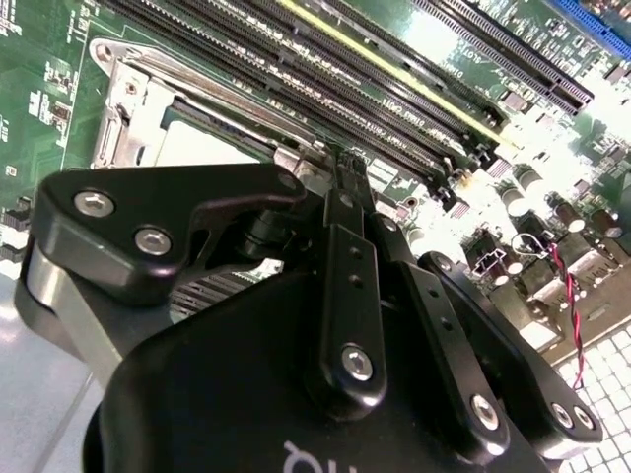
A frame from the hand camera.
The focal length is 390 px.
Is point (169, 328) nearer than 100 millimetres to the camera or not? Yes
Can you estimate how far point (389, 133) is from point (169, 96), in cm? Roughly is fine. Approximately 8 centimetres.
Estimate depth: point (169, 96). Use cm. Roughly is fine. 13 centimetres or so.
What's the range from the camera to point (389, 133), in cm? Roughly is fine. It's roughly 14 centimetres from the lens.
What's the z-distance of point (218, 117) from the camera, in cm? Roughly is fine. I'd estimate 14 centimetres.
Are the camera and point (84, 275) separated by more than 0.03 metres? Yes
